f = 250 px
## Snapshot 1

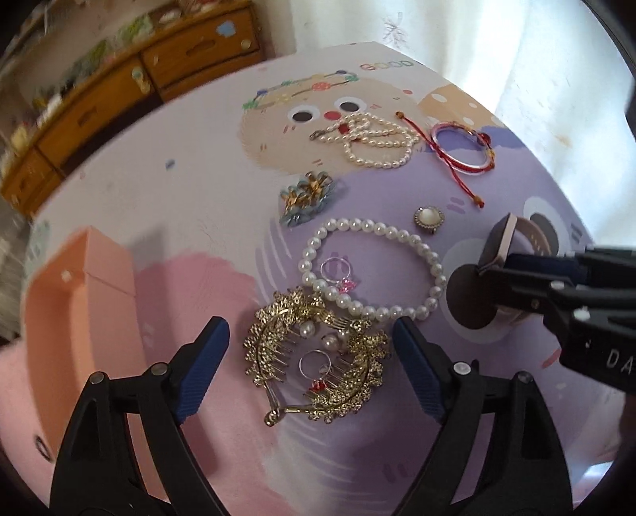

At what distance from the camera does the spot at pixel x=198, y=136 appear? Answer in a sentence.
The spot at pixel x=198, y=136 lies at roughly 0.203m from the camera.

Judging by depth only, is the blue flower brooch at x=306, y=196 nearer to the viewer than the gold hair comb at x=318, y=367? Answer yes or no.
No.

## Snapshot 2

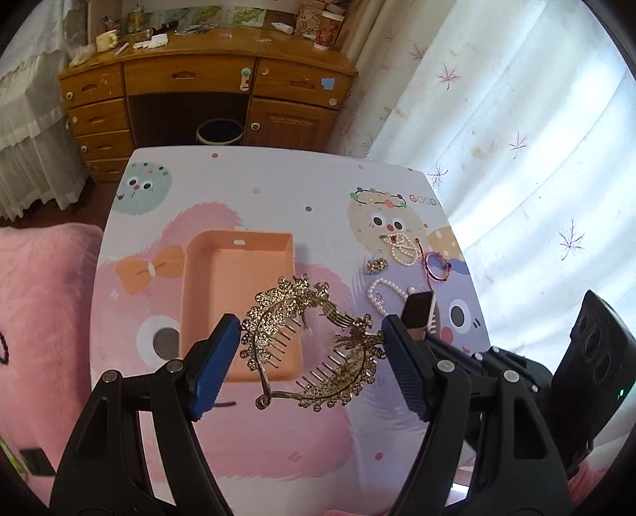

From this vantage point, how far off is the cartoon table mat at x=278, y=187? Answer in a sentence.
The scene depth at the cartoon table mat at x=278, y=187 is 0.407m.

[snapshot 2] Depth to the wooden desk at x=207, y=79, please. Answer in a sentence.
Relative to the camera, the wooden desk at x=207, y=79 sits at a depth of 0.639m.

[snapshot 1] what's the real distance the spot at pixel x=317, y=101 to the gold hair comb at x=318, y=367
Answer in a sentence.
The actual distance between the spot at pixel x=317, y=101 and the gold hair comb at x=318, y=367 is close to 0.225m.

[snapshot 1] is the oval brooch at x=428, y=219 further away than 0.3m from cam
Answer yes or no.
No.

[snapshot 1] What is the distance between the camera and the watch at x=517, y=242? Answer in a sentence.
Relative to the camera, the watch at x=517, y=242 sits at a depth of 0.133m.

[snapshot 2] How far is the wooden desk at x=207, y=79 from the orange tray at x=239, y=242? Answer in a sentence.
The direct distance between the wooden desk at x=207, y=79 and the orange tray at x=239, y=242 works out to 0.721m.

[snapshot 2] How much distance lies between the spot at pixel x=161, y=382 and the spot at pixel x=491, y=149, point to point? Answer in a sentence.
The segment joining the spot at pixel x=161, y=382 and the spot at pixel x=491, y=149 has a length of 0.558m.

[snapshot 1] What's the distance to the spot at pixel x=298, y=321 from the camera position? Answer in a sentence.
Seen from the camera, the spot at pixel x=298, y=321 lies at a depth of 0.128m.

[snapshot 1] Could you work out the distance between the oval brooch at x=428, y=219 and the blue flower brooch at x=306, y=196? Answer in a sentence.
The distance of the oval brooch at x=428, y=219 from the blue flower brooch at x=306, y=196 is about 0.079m.

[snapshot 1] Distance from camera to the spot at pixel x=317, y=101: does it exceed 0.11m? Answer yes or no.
Yes.

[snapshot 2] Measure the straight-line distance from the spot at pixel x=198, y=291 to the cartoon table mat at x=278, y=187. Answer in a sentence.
The straight-line distance between the spot at pixel x=198, y=291 and the cartoon table mat at x=278, y=187 is 0.222m.

